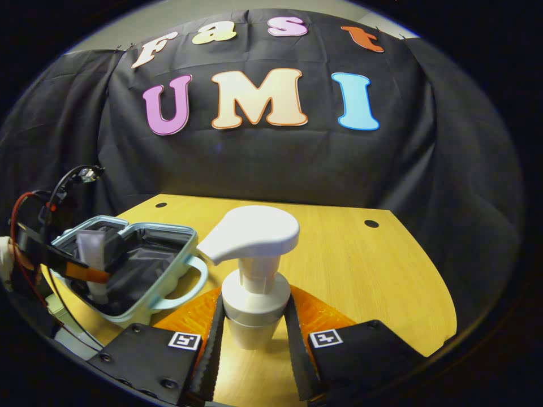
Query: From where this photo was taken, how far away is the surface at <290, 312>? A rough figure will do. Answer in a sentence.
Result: The camera depth at the surface at <290, 312> is 0.10 meters.
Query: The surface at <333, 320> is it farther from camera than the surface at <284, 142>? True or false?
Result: False.
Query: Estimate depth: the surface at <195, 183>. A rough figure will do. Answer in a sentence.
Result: The surface at <195, 183> sits 0.78 meters from the camera.
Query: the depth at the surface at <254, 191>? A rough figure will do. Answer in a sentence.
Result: Relative to the camera, the surface at <254, 191> sits at a depth of 0.77 meters.
